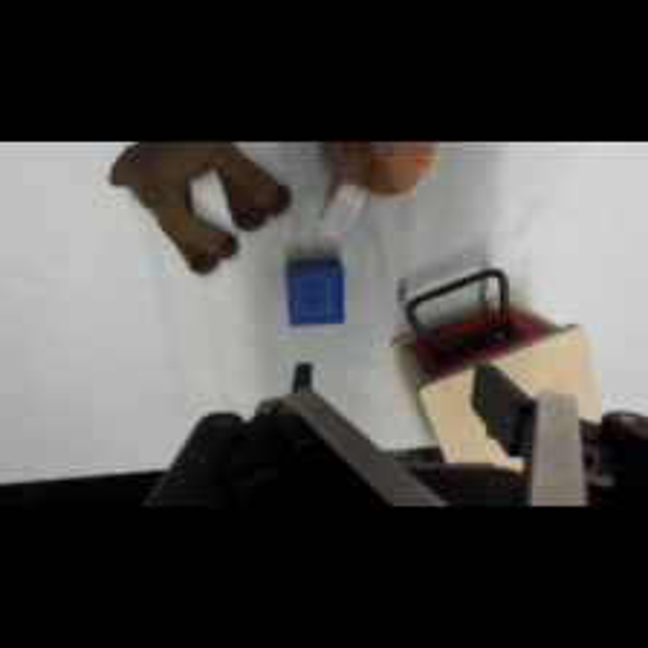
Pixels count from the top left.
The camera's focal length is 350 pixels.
[request] If I'm looking through this camera, how far away is the wooden box @ (559, 365) in centimetres? Answer in JSON.
[reply] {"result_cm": 32.3}
[request] Guess how far the blue cube @ (316, 290) is from the lens. (in centimetres) Answer in JSON.
[reply] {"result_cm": 34.3}
[request] Please tell me whether pixel (250, 328) or the brown plush toy @ (175, 189) is farther from the camera. Answer in JSON.
[reply] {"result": "pixel (250, 328)"}
[request] Compute the depth of pixel (452, 420) in camera coordinates. (in centimetres) Answer in JSON.
[reply] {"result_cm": 33.9}
